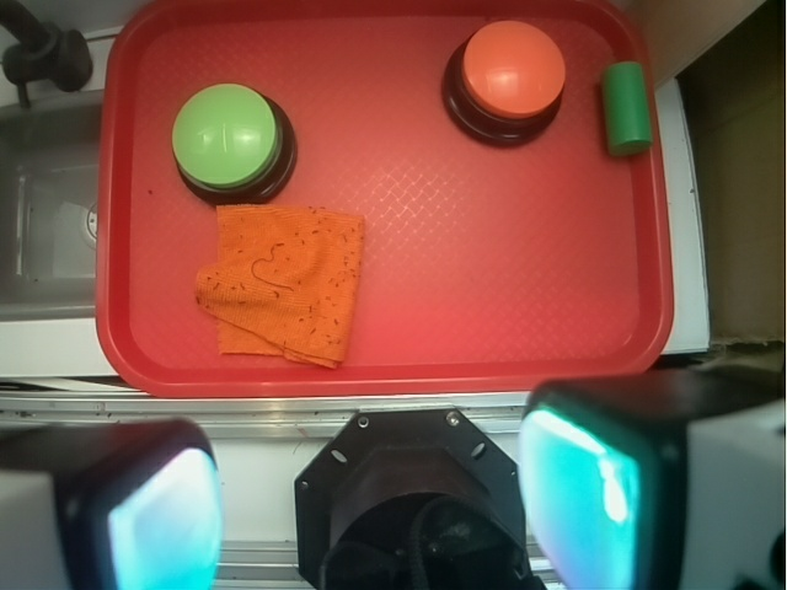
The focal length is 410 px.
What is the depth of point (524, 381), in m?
0.275
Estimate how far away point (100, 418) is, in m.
0.279
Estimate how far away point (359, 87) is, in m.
0.294
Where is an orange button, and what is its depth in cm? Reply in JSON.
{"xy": [510, 74], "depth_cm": 25.7}
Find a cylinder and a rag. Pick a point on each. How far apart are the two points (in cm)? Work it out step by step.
Cylinder: pixel (626, 107), depth: about 27.5 cm
Rag: pixel (284, 283), depth: about 26.2 cm
Offset in the image plane: about 27.0 cm
Depth offset = 27.5 - 26.2 = 1.3 cm
Total distance = sqrt(offset in the image plane^2 + depth offset^2) = sqrt(27.0^2 + 1.3^2) = 27.0 cm
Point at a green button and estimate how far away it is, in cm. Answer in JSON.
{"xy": [229, 139], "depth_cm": 25.6}
